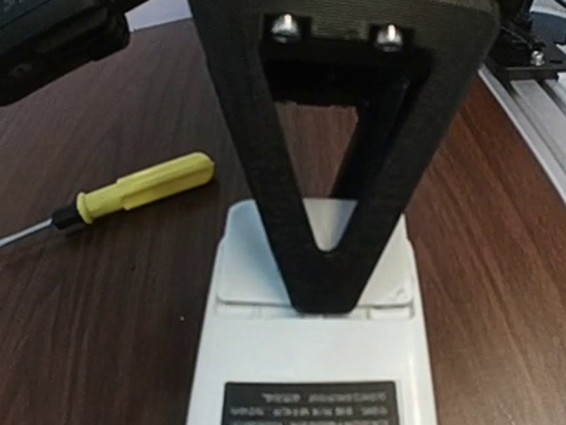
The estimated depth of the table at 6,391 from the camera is 19 centimetres.
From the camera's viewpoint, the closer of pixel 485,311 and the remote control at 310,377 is the remote control at 310,377.
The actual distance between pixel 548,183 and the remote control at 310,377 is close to 20 centimetres.
